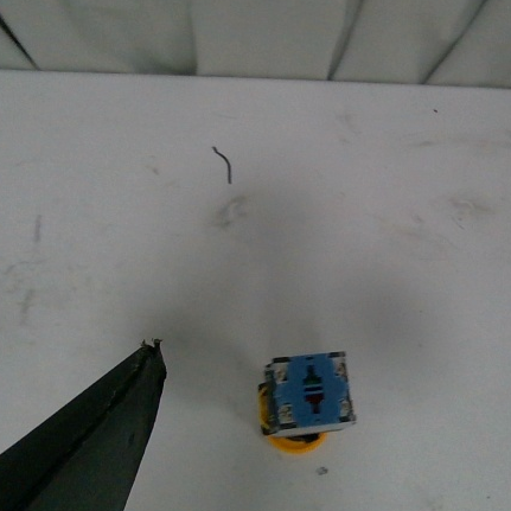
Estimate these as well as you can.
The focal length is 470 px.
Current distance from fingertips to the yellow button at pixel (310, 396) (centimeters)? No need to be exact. 10
